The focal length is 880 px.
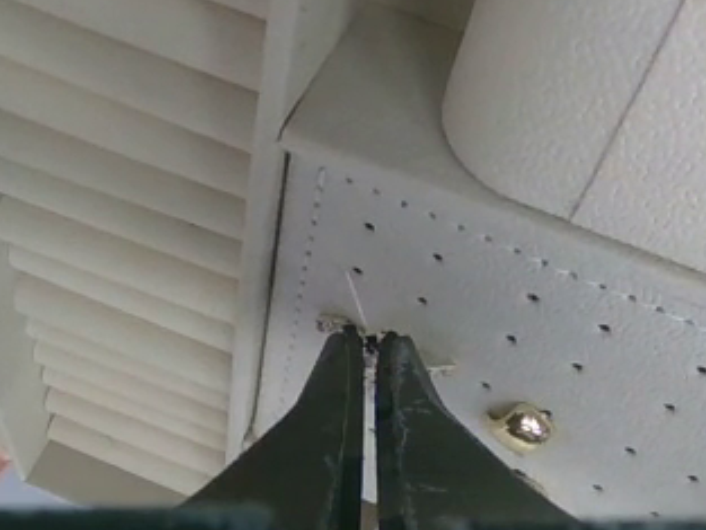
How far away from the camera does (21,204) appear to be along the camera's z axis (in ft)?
0.596

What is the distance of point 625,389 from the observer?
14.5 centimetres

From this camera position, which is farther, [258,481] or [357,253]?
[357,253]

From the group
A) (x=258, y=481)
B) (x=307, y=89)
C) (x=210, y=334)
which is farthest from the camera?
(x=210, y=334)

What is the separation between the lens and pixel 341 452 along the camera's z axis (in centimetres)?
9.5

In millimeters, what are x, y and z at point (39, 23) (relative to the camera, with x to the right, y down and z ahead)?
(-50, -39, 141)

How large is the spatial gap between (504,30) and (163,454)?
0.182 m

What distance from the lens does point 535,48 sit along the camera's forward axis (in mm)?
105

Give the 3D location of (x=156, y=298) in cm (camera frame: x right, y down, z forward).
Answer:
(-4.2, 0.7, 19.2)

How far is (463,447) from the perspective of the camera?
96 millimetres

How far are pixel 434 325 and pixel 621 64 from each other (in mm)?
66

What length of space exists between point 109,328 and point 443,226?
10.4 cm

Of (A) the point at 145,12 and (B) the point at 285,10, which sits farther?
(A) the point at 145,12

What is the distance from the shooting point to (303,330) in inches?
6.68

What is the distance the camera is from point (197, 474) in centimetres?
25.3

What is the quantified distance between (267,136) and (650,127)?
0.054 m

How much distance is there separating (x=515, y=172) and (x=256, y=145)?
0.039 metres

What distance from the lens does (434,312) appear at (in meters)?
0.150

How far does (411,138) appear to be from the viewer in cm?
12.9

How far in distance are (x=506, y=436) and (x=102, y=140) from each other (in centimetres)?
9.1

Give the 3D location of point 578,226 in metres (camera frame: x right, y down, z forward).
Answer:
(0.032, -0.005, 0.123)

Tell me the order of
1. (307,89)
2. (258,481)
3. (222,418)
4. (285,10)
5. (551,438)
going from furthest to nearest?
(222,418) > (551,438) > (307,89) > (285,10) > (258,481)

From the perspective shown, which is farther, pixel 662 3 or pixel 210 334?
pixel 210 334
